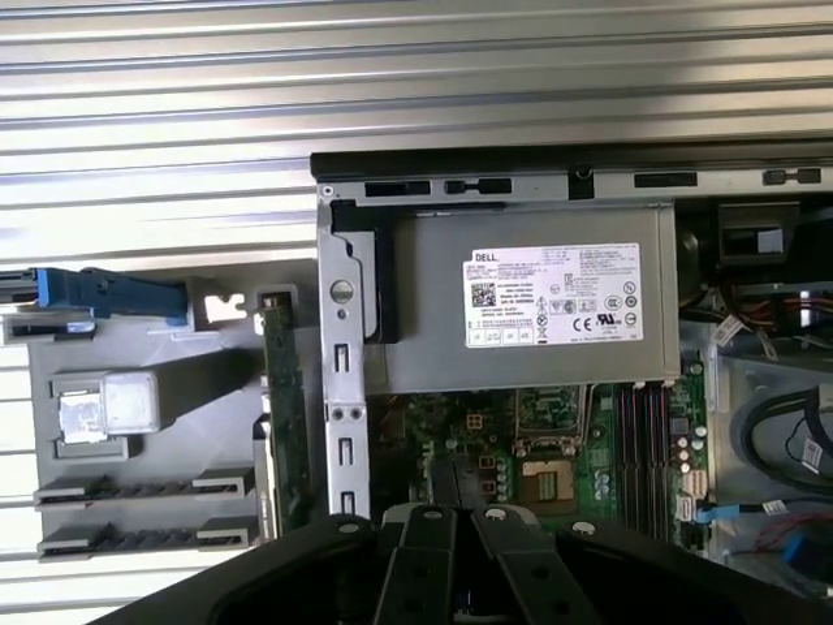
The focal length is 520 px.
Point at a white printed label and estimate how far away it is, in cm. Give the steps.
Position in the image: (553, 296)
Edges: (463, 299), (641, 291)
Span in pixels = sqrt((641 - 463)^2 + (299 - 291)^2) = 178 px
Actual span: about 7.8 cm
Depth = focal length * actual span / span in pixels = 520 * 7.8 / 178 = 22.8 cm
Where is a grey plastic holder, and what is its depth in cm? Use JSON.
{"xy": [130, 451], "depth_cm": 36.3}
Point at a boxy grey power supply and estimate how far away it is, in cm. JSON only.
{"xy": [428, 306], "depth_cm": 22.2}
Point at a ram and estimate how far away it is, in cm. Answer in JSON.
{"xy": [285, 416], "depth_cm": 31.9}
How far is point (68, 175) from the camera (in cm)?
37.5
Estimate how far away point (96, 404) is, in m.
0.359
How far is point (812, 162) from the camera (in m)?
0.214
